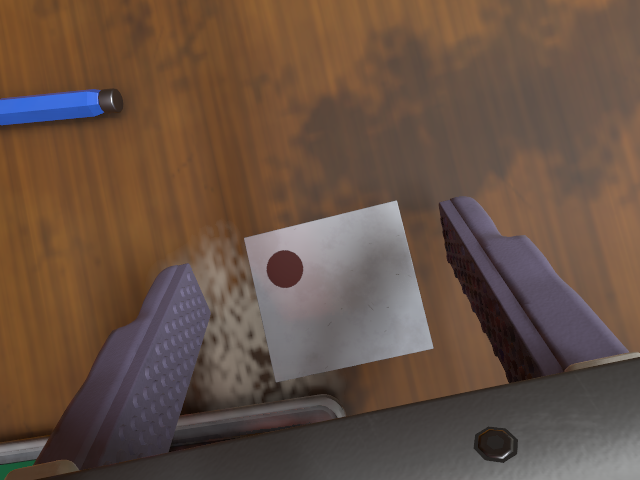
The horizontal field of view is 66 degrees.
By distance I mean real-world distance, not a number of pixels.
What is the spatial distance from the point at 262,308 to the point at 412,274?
5.8cm

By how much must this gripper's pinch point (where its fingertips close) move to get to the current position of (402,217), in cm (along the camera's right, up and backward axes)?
(3.1, 1.5, -3.2)

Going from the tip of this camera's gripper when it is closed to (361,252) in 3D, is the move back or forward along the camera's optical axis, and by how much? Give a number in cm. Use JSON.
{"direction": "forward", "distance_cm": 3.2}

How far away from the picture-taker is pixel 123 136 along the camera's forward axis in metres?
0.20

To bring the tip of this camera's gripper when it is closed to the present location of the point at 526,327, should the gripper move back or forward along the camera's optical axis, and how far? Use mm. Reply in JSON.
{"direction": "back", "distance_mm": 63}

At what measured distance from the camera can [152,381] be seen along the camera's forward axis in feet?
0.37

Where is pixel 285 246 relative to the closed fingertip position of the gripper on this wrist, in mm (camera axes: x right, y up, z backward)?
(-13, 4, -35)

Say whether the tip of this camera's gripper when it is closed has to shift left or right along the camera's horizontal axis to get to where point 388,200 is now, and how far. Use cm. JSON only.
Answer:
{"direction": "right", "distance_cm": 2.6}

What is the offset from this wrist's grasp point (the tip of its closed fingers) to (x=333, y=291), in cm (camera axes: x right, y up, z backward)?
(0.5, -1.3, -3.2)

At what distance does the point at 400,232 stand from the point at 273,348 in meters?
0.06

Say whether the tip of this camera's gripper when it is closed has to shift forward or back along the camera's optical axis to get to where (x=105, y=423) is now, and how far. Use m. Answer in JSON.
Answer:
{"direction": "back", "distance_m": 0.057}

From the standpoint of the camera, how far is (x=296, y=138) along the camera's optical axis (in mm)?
191

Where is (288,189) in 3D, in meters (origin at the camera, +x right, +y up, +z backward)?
(-0.012, 0.019, -0.190)

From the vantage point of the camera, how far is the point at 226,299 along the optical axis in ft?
0.62

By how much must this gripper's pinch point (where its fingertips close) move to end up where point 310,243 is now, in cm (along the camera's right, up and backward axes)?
(-0.3, 0.5, -3.4)

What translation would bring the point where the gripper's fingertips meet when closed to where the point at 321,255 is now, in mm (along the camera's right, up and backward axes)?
(1, 0, -33)

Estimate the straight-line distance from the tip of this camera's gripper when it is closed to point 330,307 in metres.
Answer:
0.04

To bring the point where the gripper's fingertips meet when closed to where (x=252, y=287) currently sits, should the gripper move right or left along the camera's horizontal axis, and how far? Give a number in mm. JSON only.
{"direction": "left", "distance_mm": 25}

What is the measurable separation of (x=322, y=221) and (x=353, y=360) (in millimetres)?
53

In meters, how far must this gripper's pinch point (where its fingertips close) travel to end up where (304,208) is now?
0.04
